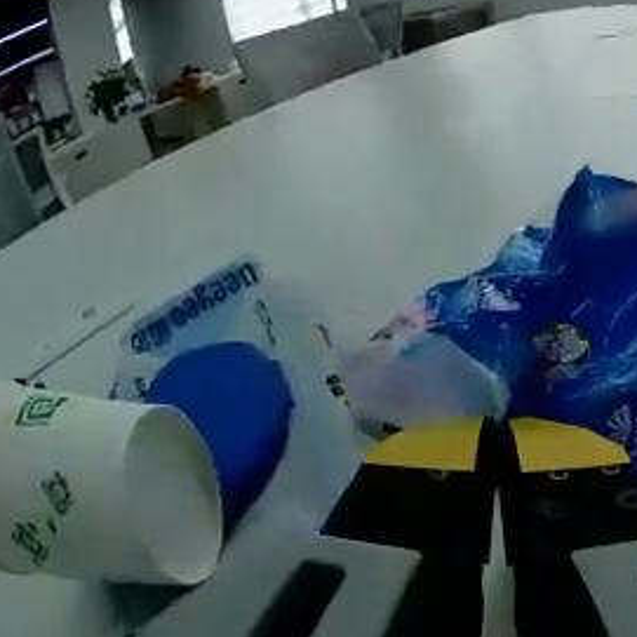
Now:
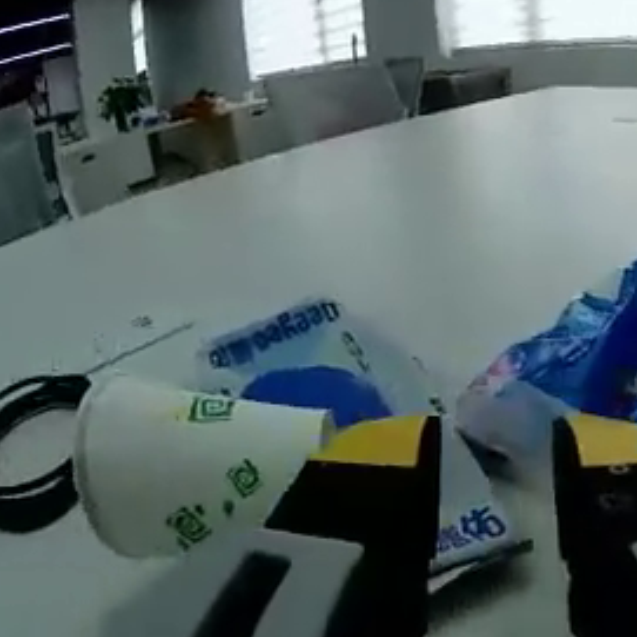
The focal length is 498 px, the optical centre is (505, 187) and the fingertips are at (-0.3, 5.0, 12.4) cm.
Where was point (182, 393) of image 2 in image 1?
[24, 393]
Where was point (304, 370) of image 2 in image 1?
[217, 347]
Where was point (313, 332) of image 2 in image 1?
[230, 302]
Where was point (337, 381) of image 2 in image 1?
[243, 359]
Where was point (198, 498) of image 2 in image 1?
[31, 514]
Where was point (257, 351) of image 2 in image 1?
[175, 330]
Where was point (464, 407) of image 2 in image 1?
[362, 367]
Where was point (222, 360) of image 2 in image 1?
[142, 344]
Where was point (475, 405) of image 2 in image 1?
[377, 365]
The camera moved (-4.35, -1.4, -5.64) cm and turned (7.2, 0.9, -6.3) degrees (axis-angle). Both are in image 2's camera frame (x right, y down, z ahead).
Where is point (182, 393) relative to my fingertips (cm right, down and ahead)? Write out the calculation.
Match in image 1: (24, 393)
Lens distortion: too large to triangulate
Estimated depth ~ 13.0 cm
Right of the camera ~ -10.8 cm
Down from the camera ~ 6.9 cm
Offset = (right, down, depth) - fingertips = (-10.8, 6.9, 13.0) - (-0.3, 5.0, 12.4) = (-10.5, 1.9, 0.6) cm
Between the fingers? no
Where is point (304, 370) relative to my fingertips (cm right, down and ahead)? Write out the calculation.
Match in image 1: (217, 347)
Lens distortion: too large to triangulate
Estimated depth ~ 24.4 cm
Right of the camera ~ -11.0 cm
Down from the camera ~ 10.0 cm
Offset = (right, down, depth) - fingertips = (-11.0, 10.0, 24.4) - (-0.3, 5.0, 12.4) = (-10.7, 5.0, 12.0) cm
Between the fingers? no
